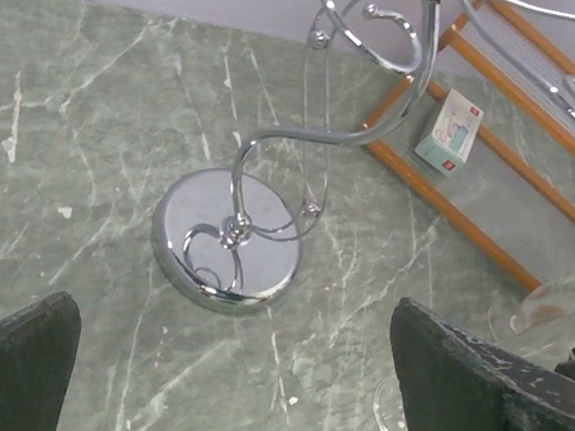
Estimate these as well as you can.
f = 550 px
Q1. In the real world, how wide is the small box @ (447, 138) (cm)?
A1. 5.8 centimeters

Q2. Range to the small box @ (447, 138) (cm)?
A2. 64.8 centimeters

